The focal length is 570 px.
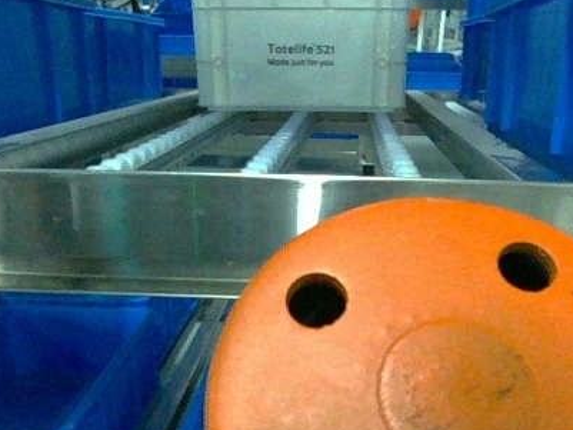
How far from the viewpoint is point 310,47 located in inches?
40.94

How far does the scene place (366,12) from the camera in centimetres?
101.4

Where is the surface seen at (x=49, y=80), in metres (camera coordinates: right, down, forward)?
(-0.294, -0.165, 0.757)

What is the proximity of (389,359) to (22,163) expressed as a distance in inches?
21.85

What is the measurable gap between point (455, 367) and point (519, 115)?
651 mm

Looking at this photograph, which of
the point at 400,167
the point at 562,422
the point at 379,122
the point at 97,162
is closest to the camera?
the point at 562,422

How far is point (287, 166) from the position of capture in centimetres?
65.9

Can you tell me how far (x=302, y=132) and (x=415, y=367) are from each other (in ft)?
2.668

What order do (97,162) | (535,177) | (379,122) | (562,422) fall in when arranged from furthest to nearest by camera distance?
(379,122)
(97,162)
(535,177)
(562,422)

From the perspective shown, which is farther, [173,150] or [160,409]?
[160,409]

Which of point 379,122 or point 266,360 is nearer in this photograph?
point 266,360

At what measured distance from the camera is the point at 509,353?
0.071 metres

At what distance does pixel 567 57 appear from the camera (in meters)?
0.489

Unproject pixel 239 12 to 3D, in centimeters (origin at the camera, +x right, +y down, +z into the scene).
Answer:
(-7.9, -34.5, 103.3)

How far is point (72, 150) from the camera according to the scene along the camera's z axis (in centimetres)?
66.4

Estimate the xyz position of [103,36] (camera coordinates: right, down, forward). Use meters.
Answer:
(-0.296, -0.288, 0.991)

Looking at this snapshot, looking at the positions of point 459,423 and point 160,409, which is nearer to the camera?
point 459,423

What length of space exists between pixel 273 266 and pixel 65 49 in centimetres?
81.0

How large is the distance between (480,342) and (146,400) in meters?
1.075

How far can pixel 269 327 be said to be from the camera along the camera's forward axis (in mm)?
77

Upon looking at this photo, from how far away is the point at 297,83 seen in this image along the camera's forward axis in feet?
3.480

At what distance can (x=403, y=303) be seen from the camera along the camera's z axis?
7.5cm
